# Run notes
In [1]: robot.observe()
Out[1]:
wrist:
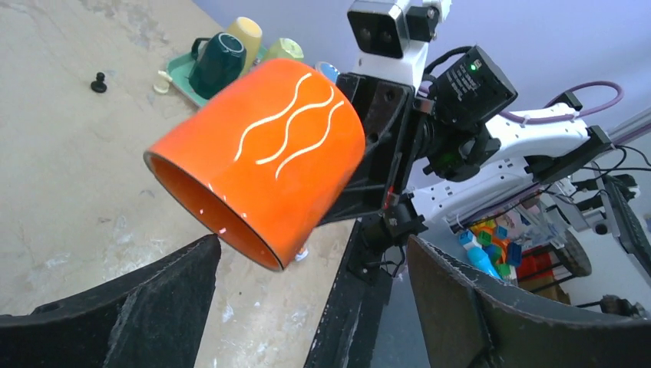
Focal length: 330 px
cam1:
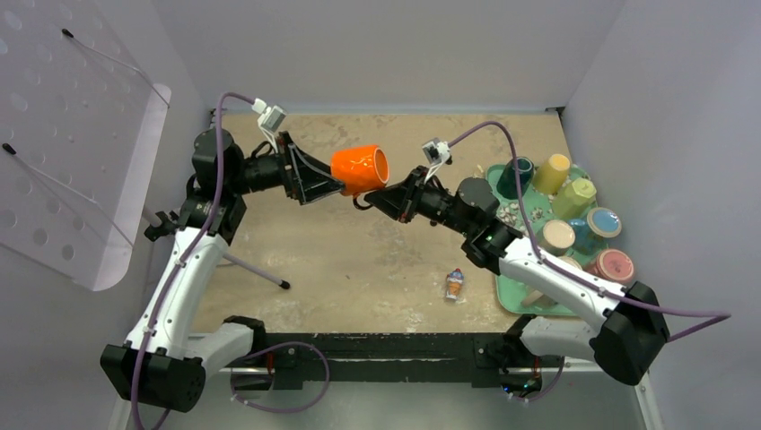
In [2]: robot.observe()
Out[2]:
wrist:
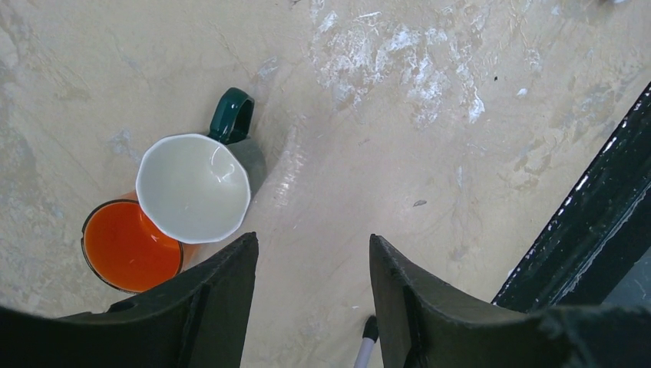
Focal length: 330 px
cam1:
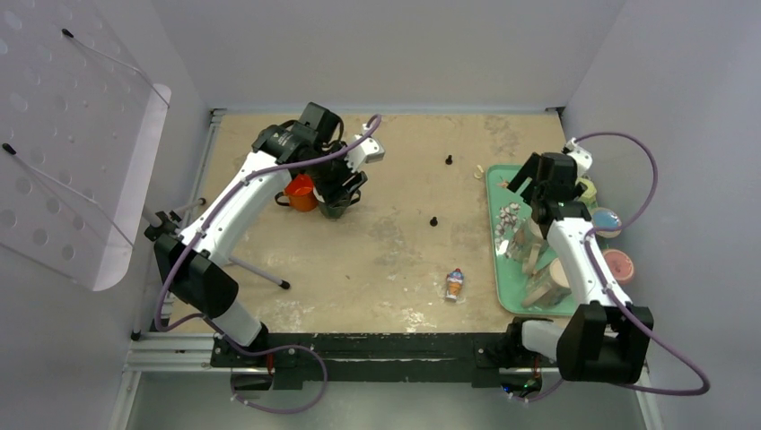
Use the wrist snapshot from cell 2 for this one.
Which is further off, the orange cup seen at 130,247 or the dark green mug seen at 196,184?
The orange cup
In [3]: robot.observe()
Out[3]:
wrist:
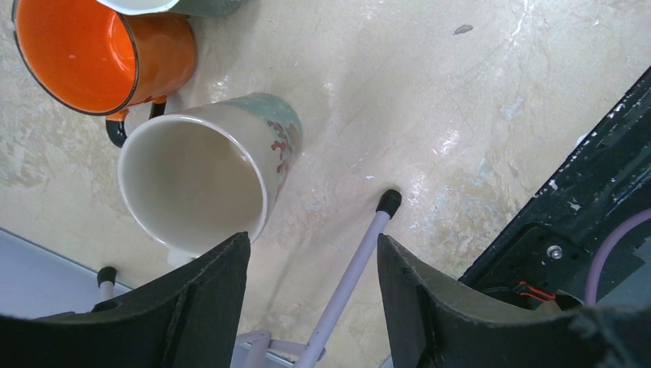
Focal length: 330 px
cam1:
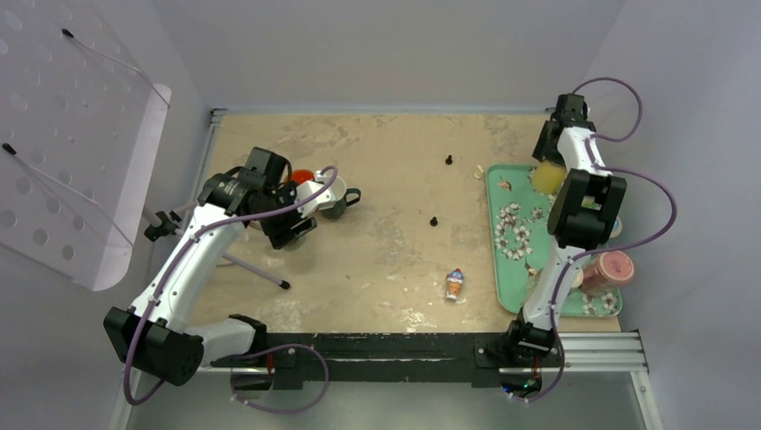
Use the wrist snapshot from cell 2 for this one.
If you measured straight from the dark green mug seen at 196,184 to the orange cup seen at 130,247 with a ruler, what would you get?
13.0 centimeters
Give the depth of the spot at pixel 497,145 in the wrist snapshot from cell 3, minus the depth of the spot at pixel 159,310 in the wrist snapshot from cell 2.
22.5 centimeters
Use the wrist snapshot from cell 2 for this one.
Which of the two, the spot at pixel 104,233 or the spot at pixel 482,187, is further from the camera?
The spot at pixel 482,187
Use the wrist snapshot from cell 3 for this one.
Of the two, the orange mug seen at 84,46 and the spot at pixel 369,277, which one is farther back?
The spot at pixel 369,277
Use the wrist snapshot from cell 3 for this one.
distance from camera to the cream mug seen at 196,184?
24.4 centimeters
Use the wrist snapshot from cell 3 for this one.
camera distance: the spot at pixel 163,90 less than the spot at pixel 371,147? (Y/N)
Y
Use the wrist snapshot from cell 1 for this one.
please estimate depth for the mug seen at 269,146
13.8 centimeters
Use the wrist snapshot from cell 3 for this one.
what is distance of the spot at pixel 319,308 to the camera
40.0 centimeters
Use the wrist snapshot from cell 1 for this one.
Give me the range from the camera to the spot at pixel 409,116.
25.1 centimeters
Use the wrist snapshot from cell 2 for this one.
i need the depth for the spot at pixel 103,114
33.2 centimeters
